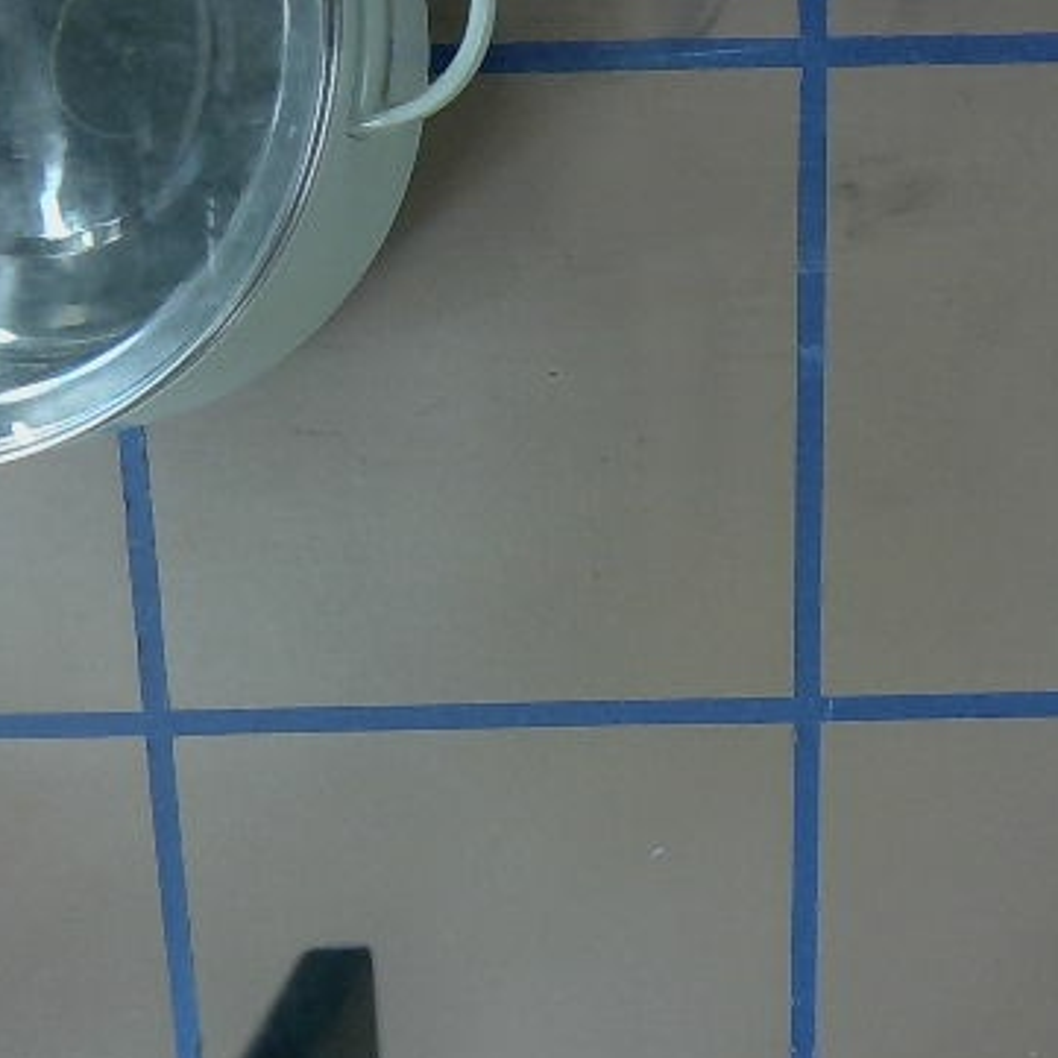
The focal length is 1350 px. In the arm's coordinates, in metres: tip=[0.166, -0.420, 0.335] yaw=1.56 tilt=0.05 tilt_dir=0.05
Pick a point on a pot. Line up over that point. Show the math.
Pot: at (306, 276)
Spot straight below the gripper: (711, 491)
Error right in the image: about -0.115 m
Error up in the image: about 0.080 m
Image right, in the arm's axes = (cos(yaw), sin(yaw)) = (cos(1.56), sin(1.56)) = (0.011, 1.000)
Image up, in the arm's axes = (-sin(yaw), cos(yaw)) = (-1.000, 0.011)
Move = error right * image right + error up * image up = -0.115 * (0.011, 1.000) + 0.080 * (-1.000, 0.011) = (-0.081, -0.114) m
Goal = tip + move = (0.166, -0.420) + (-0.081, -0.114) = (0.085, -0.534) m
Length of the move = sqrt((-0.081)^2 + (-0.114)^2) = 0.140 m
Lined up before the move (within 0.02 m)? 0.140 >= 0.02, so no
